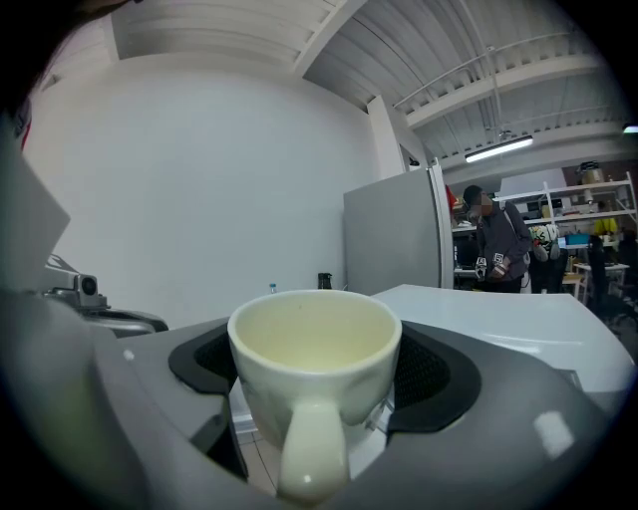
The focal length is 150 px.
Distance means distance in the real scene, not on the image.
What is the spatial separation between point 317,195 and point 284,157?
0.30m

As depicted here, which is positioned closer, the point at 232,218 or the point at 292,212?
the point at 232,218

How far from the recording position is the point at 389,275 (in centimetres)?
68.8

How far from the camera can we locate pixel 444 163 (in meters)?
2.21

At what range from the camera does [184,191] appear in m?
0.53

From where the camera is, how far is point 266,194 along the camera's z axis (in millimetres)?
741

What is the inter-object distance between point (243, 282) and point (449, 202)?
1070mm

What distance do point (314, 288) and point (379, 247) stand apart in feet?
1.39

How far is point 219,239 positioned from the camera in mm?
618

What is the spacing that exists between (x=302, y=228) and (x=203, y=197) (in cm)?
52.7

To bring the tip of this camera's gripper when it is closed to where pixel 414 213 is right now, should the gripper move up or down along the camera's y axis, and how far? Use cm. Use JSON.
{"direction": "up", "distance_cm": 21.9}

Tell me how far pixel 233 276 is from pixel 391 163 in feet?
4.97

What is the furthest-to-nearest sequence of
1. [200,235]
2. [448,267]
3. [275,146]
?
[275,146] → [200,235] → [448,267]

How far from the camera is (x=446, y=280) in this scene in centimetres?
48.8

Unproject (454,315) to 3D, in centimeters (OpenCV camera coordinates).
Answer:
(21.4, 10.1, 18.1)

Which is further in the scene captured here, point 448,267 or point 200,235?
point 200,235

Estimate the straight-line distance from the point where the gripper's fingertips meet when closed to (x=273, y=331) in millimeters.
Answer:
28

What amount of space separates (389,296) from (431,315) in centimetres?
12.8

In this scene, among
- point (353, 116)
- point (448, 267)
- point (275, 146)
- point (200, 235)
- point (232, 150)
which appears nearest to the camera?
point (448, 267)

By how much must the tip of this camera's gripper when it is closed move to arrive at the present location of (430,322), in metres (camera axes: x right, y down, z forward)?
(0.169, 0.050, 0.072)

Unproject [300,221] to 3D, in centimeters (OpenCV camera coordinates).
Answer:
(-10.3, -16.9, 83.6)

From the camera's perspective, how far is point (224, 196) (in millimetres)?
631

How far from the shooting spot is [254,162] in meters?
0.71

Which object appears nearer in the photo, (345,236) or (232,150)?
(232,150)

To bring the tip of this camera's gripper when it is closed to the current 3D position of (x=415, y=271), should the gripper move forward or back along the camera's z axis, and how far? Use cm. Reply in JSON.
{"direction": "forward", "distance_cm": 48.8}

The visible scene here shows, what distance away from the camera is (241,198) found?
2.210 feet

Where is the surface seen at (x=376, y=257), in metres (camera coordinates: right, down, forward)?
(0.291, 0.030, 0.737)
